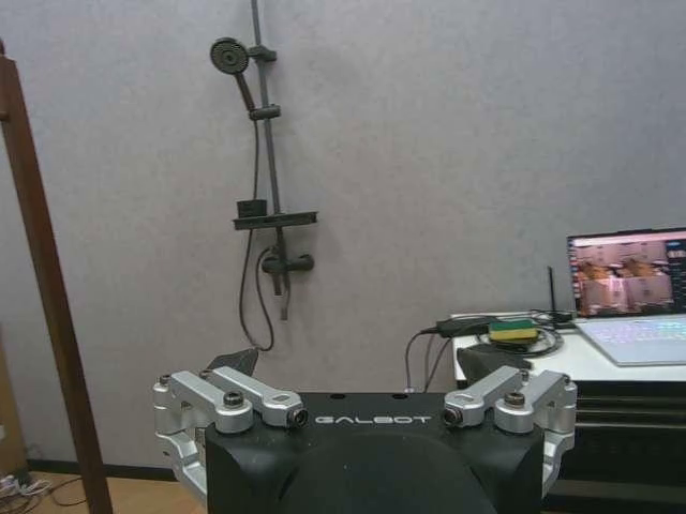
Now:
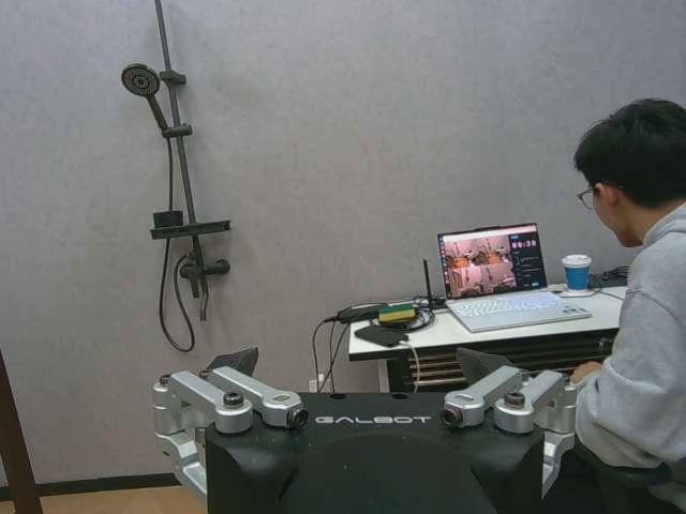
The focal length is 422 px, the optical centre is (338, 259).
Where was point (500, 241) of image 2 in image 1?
[651, 248]
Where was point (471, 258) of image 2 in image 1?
[612, 268]
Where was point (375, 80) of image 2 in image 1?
[494, 50]
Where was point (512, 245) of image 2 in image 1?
[669, 254]
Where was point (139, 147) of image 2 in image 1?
[226, 131]
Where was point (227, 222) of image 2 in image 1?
[314, 213]
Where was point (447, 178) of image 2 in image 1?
[578, 167]
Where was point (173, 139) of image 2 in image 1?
[260, 122]
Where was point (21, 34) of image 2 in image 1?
[118, 17]
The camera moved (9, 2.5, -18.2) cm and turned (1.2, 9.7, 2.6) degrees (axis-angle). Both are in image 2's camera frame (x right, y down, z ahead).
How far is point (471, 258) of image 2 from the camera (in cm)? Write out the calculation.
Match in image 1: (612, 268)
Lens distortion: small
Corrected for the turn = (612, 268) rotated by (-1.2, -9.7, -2.6) degrees = (520, 266)
Parallax in x = 520 - 471 = 49 px
Pixels from centre = 520 - 338 = 182 px
Depth = (focal length * move right - pixels from centre * move ahead) / parallax = (422 * 9 - 182 * (-18.2)) / 49 = (3798 - (-3312.4)) / 49 = 7110.4 / 49 = 145.1 cm
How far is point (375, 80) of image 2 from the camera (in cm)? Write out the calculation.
Match in image 1: (494, 50)
Lens distortion: small
Corrected for the turn = (494, 50) rotated by (-1.2, -9.7, -2.6) degrees = (407, 65)
Parallax in x = 407 - 375 = 32 px
Pixels from centre = 407 - 338 = 69 px
Depth = (focal length * move right - pixels from centre * move ahead) / parallax = (422 * 9 - 69 * (-18.2)) / 32 = (3798 - (-1255.8)) / 32 = 5053.8 / 32 = 157.9 cm
